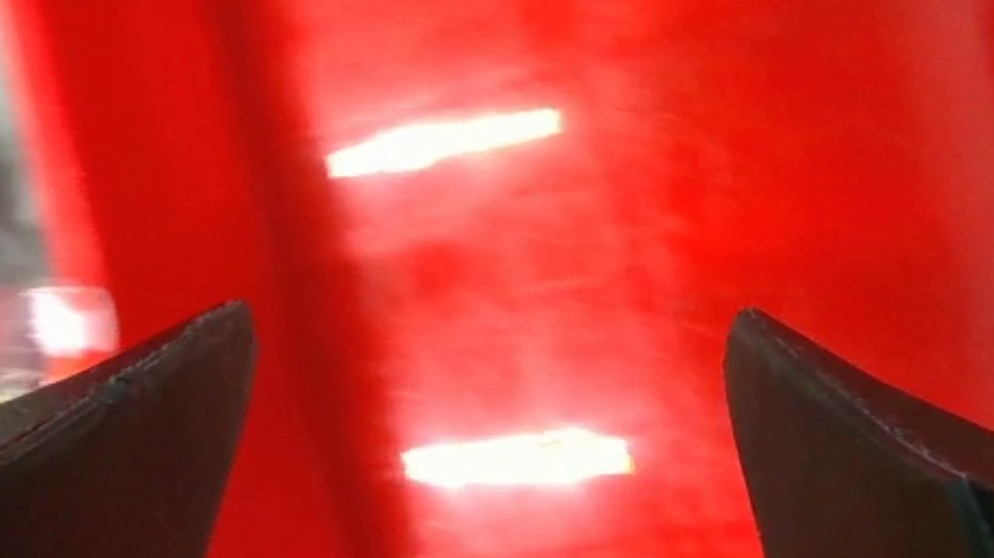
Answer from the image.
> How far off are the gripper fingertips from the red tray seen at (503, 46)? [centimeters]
~14.4 cm
